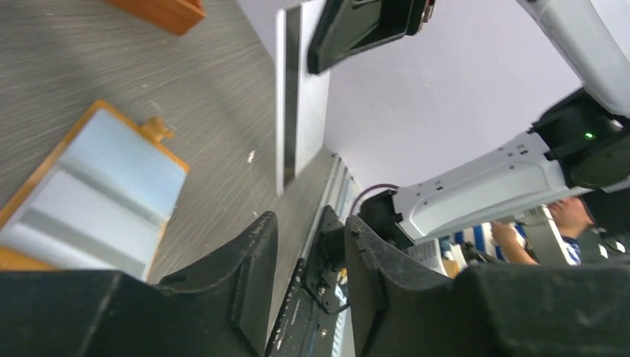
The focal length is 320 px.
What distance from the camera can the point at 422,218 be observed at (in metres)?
0.428

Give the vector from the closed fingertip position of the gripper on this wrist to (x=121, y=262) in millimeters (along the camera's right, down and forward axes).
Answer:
(-141, 43, 86)

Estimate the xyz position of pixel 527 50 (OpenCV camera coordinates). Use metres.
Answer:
(0.399, -0.243, 0.594)

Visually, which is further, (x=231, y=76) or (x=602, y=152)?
(x=231, y=76)

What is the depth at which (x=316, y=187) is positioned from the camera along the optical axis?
2.011 feet

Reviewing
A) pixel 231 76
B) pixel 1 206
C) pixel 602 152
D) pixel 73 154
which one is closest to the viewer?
pixel 1 206

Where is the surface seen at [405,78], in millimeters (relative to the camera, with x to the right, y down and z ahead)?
(187, -211, 662)

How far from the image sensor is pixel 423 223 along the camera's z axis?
0.432 metres

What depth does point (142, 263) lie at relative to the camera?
24.9cm

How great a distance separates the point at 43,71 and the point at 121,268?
0.169 metres

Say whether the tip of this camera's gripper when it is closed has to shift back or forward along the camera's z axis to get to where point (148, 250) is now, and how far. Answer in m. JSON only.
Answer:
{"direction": "forward", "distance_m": 0.109}

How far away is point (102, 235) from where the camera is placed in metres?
0.232

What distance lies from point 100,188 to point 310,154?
0.585 ft

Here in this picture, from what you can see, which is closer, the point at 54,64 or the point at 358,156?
the point at 54,64

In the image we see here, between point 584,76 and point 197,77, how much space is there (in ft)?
1.398

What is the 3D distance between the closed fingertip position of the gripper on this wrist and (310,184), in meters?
0.442

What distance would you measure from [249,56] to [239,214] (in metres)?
0.328

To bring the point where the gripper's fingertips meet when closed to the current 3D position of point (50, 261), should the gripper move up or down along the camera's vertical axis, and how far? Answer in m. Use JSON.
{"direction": "down", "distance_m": 0.034}

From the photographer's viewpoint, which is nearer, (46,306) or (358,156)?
(46,306)

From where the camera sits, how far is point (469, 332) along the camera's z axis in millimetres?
36

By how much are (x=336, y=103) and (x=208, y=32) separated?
1.033ft

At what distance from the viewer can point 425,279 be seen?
7.1cm

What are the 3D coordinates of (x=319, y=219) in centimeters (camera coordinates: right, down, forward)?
(0.7, 6.8, 56.3)

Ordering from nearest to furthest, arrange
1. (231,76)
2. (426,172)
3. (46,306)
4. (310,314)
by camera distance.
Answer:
(46,306)
(310,314)
(231,76)
(426,172)

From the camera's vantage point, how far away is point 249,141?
0.472 m

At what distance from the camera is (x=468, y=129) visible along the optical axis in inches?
27.31

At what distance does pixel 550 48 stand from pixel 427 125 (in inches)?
9.99
